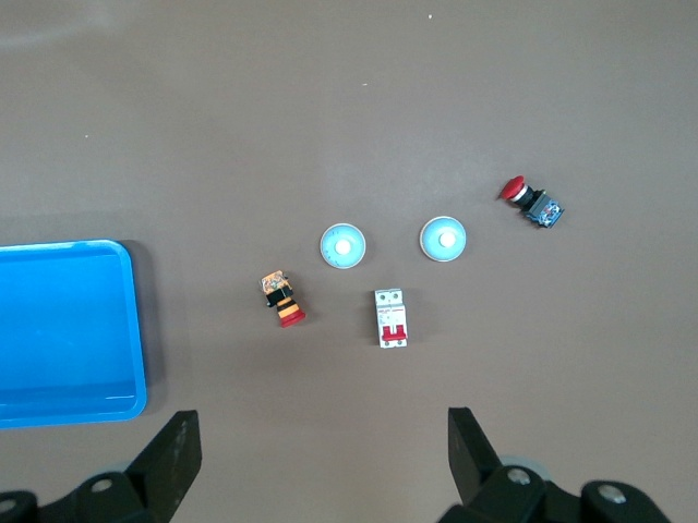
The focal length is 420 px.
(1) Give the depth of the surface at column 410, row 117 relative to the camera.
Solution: Approx. 59 centimetres.
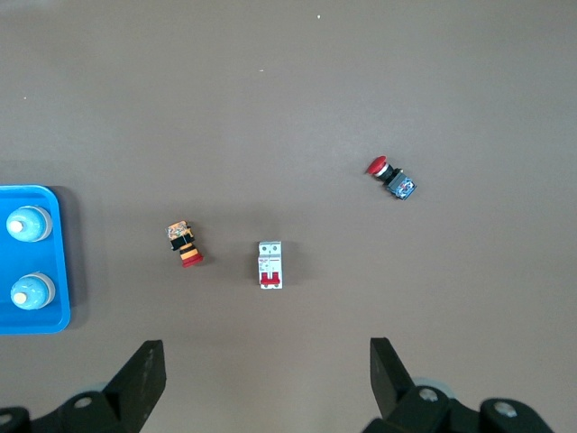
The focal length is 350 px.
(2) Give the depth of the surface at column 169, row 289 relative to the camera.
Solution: Approx. 63 centimetres.
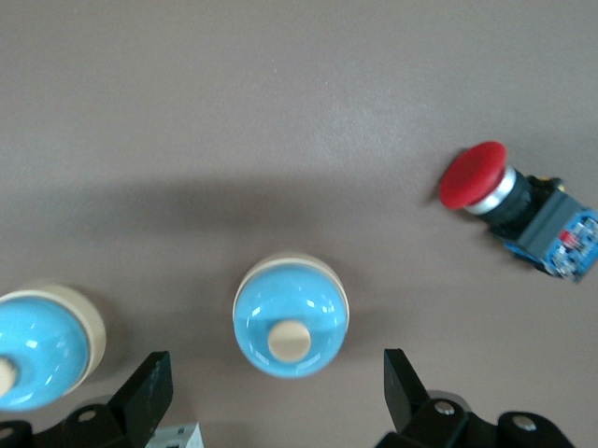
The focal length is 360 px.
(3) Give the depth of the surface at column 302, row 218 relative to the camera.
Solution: Approx. 20 centimetres.
